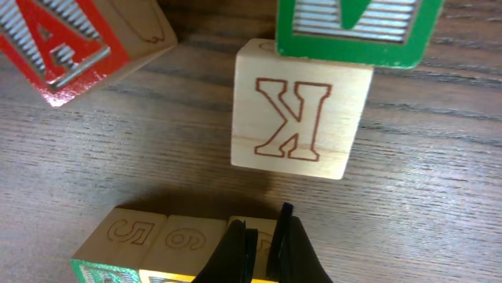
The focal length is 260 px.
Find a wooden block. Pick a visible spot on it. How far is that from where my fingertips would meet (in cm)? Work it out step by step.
Where the fingertips would meet: pixel (248, 234), depth ≈ 9.5 cm
Wooden block: pixel (300, 95), depth ≈ 6.0 cm
Ahead = object depth − fingertip depth = 6.0 − 9.5 = -3.5 cm
Right of the fingertips ≈ 1.2 cm
Down from the fingertips ≈ -4.5 cm
Distance = √(ahead² + right² + down²) = √((-3.5)² + 1.2² + (-4.5)²) = 5.8 cm
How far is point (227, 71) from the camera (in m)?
0.091
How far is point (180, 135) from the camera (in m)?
0.107
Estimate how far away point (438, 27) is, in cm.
7.5
